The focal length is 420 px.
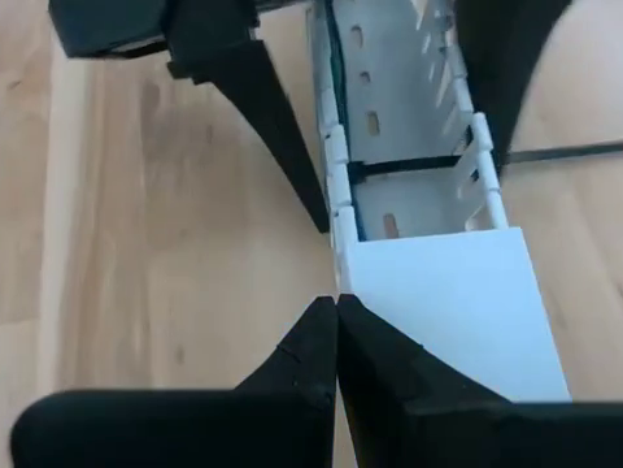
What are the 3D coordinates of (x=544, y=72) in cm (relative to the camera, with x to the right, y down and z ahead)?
(11.5, -8.0, 21.3)

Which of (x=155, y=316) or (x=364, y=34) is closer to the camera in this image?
(x=155, y=316)

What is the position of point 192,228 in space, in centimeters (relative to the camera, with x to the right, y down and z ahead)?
(-4.9, -0.2, 17.1)

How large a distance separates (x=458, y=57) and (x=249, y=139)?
0.090 metres

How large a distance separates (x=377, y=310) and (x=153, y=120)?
13.6 centimetres

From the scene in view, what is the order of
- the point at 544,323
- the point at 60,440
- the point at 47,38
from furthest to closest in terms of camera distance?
the point at 47,38 → the point at 544,323 → the point at 60,440

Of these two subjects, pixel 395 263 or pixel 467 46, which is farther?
pixel 467 46

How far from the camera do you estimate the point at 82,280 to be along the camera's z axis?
0.537 feet

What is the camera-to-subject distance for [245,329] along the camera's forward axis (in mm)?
158

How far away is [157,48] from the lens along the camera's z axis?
0.134 meters

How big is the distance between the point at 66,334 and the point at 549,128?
8.93 inches

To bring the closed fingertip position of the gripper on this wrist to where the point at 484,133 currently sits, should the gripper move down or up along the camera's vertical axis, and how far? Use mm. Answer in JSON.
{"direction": "up", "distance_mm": 53}

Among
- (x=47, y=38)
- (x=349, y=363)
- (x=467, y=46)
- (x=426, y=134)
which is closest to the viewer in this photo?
(x=349, y=363)

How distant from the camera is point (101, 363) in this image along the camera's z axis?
0.502 feet

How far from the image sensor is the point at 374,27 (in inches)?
7.52

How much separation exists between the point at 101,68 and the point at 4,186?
0.235 ft

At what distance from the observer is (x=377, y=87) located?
0.184 meters

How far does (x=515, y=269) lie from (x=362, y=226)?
0.061 m

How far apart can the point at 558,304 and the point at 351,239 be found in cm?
9.6

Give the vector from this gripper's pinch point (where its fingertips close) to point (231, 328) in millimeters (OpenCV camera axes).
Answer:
(-36, 16, 49)

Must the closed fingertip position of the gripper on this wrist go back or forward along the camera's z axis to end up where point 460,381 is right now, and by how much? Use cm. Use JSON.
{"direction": "back", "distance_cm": 4.5}

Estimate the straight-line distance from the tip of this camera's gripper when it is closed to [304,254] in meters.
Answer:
0.060

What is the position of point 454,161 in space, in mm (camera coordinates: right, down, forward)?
(57, -28, 169)

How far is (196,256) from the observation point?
16.7cm

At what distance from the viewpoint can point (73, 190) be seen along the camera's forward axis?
0.581 ft

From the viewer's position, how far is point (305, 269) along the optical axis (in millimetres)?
166

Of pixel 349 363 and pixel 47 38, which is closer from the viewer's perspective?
pixel 349 363
